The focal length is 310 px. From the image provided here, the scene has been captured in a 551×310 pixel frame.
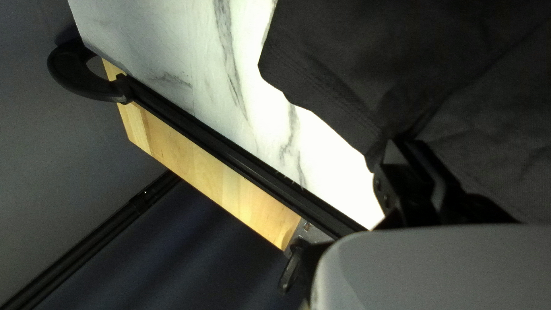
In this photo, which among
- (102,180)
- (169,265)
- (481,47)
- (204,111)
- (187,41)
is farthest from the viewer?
(169,265)

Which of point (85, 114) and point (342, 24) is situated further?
point (85, 114)

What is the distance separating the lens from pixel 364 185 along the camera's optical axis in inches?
9.06

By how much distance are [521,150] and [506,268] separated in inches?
4.20

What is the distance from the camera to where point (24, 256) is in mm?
486

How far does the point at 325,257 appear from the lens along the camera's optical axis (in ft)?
0.262

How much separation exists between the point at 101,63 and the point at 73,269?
40.6cm

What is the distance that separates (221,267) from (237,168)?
1.239 ft

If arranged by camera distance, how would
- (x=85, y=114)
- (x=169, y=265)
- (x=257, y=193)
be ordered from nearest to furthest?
(x=257, y=193) → (x=85, y=114) → (x=169, y=265)

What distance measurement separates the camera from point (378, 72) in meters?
0.157

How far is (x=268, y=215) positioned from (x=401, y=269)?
0.300 metres

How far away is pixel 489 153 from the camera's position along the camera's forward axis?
160 mm

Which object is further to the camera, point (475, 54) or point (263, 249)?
point (263, 249)

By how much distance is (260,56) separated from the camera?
0.208m

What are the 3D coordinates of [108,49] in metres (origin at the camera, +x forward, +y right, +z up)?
(0.317, -0.170, 0.115)

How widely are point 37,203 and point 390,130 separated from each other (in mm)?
494

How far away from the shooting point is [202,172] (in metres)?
0.395

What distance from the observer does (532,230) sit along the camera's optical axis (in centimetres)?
8.2

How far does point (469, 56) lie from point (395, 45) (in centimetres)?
3.1

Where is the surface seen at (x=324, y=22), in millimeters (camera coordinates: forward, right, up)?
(158, 24, 71)

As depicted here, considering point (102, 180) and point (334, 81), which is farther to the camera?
point (102, 180)

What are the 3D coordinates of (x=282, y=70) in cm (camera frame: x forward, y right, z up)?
(19.1, 0.3, 5.7)

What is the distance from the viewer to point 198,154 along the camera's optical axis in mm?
372
